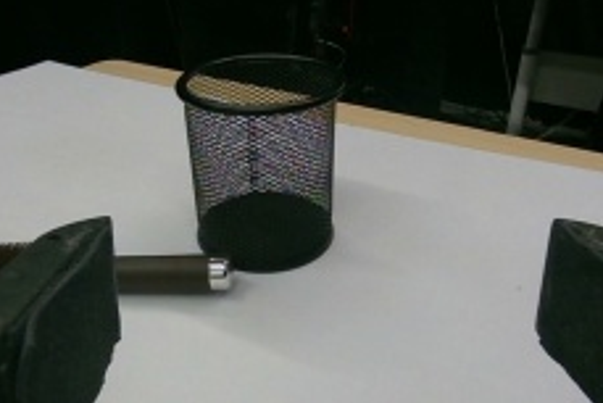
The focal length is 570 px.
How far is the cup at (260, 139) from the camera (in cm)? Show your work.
Actual size ~ 12.4 cm
Edge pixels: (260, 56), (260, 269)
Size in the image = 269 - 56 = 213 px
Distance = focal length * actual size / size in the image = 570 * 12.4 / 213 = 33.2 cm
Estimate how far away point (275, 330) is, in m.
0.280
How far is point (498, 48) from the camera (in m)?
1.822
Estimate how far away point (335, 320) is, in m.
0.285
